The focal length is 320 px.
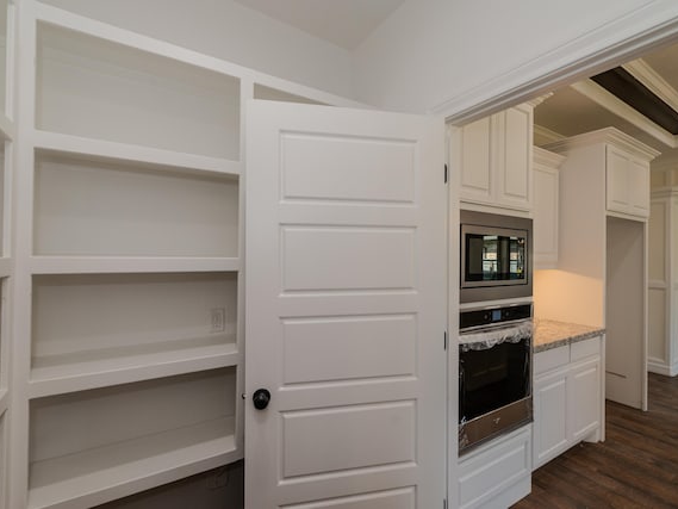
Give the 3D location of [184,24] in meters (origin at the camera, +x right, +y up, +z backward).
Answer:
(-0.77, 1.15, -1.60)

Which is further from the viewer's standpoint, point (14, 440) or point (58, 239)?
point (58, 239)

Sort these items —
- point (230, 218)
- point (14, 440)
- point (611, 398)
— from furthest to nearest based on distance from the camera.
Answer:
point (611, 398) > point (230, 218) > point (14, 440)

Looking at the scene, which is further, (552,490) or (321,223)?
(552,490)

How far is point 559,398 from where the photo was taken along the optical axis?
2185 millimetres

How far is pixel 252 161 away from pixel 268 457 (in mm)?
1192

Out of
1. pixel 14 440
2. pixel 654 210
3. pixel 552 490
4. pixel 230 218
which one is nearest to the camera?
pixel 14 440

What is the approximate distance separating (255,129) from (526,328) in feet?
6.09

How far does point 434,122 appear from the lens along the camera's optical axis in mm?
1429

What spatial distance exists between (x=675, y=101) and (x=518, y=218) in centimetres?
236

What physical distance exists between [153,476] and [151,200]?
117 cm

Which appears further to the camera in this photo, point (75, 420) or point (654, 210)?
point (654, 210)

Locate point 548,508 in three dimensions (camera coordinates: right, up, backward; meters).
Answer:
(1.28, -1.55, -1.88)

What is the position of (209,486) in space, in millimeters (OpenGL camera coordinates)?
(-660, -1189, -1635)

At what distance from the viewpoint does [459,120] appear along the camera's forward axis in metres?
1.43

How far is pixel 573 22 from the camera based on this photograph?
986 mm

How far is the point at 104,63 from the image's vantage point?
1426 millimetres

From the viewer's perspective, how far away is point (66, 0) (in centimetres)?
137

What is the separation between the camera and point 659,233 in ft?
12.7

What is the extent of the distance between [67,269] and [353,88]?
1.89 metres

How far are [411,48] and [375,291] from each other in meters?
1.30

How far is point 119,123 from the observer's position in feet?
4.81

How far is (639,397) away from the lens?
3083 mm
